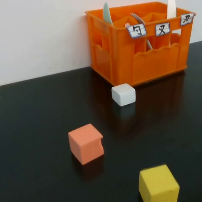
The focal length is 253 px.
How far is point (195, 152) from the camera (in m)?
0.387
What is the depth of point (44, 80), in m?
0.586
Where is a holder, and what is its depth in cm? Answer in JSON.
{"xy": [151, 63], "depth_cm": 55.6}
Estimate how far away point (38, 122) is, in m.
0.454
